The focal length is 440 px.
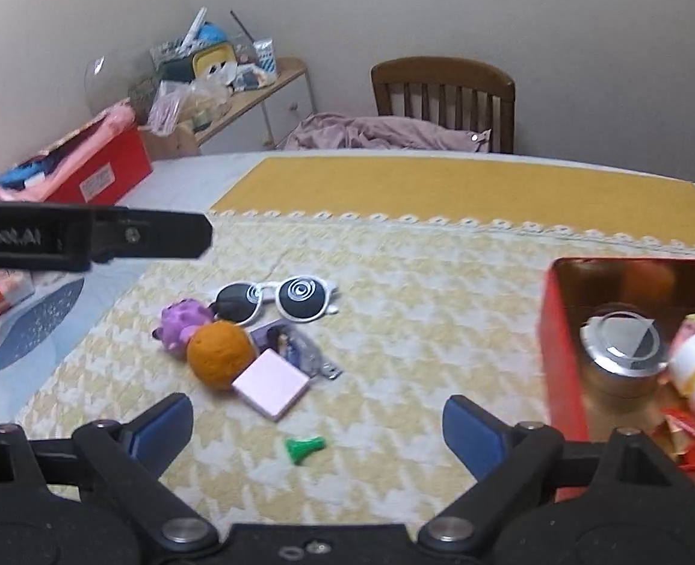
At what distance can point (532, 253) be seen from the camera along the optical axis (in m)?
0.426

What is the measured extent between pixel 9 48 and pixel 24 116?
0.163 metres

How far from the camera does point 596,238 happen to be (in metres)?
0.428

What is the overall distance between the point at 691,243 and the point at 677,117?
92.8 cm

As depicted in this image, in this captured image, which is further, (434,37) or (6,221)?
(434,37)

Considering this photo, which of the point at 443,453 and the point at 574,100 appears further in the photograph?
the point at 574,100

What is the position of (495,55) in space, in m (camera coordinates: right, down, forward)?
(0.418, -0.628, 1.085)

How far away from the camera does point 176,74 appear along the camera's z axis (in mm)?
1005

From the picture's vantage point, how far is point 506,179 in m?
0.551

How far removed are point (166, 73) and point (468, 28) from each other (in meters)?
0.814

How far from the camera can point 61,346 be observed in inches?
16.95

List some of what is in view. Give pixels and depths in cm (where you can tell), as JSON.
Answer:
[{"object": "small pink tube", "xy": [694, 325]}, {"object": "orange ball", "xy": [221, 355], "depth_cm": 32.1}, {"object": "red tin", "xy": [564, 355], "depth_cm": 25.1}, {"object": "red wrapper", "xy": [682, 427], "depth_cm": 22.5}, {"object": "round silver tin", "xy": [624, 346], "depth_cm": 27.7}, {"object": "desk", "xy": [450, 307], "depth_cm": 38.7}]

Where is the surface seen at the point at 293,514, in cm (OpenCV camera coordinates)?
(-3.2, 14.7, 25.7)

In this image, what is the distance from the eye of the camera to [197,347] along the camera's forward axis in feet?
1.065

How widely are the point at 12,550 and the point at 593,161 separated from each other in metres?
1.430

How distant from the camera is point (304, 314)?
401 mm

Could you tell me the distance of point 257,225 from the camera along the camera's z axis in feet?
1.814

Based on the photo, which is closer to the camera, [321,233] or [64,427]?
[64,427]
